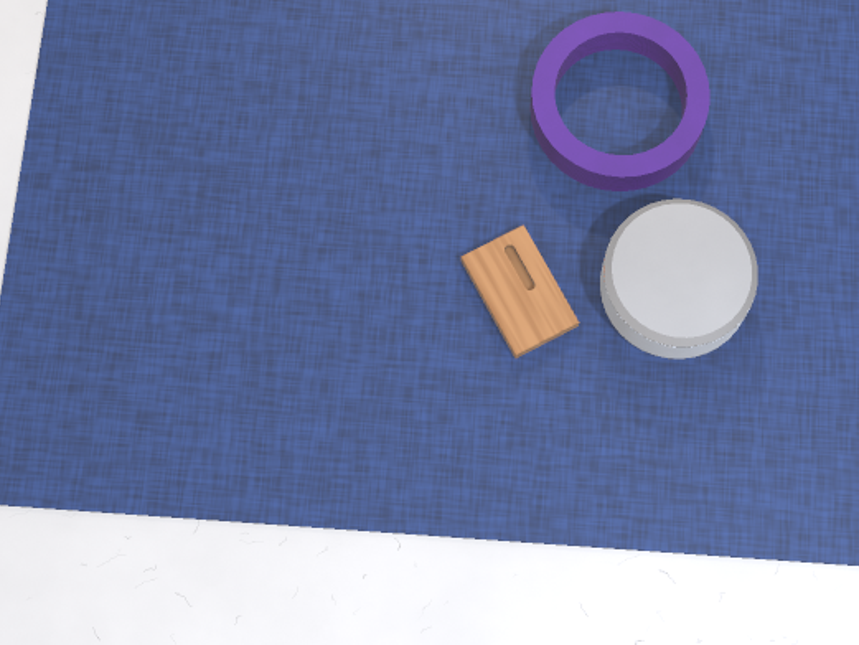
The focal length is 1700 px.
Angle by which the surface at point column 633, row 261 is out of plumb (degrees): 90
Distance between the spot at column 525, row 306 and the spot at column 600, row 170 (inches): 3.4
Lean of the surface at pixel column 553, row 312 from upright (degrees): 90
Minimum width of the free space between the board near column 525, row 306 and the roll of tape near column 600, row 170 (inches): 1.6
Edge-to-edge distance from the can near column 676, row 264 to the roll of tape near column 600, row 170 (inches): 0.8
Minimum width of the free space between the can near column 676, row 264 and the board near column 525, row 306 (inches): 0.7
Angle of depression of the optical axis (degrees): 75
